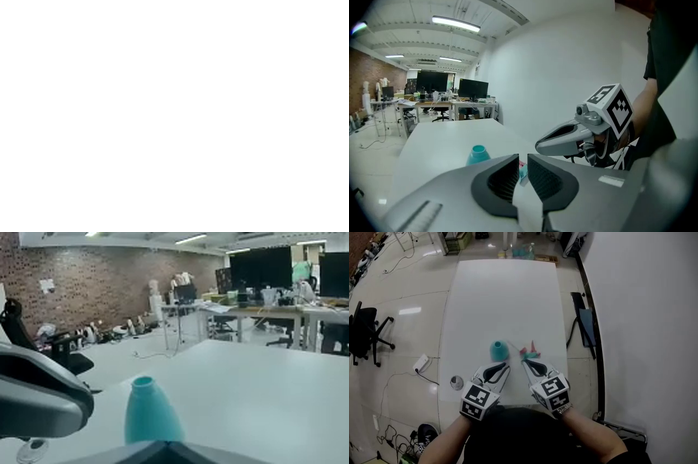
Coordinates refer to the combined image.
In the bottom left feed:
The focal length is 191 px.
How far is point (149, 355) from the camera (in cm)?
304.7
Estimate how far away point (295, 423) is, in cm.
29.2
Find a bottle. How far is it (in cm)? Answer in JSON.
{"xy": [152, 411], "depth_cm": 19.2}
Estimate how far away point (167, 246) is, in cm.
587.4
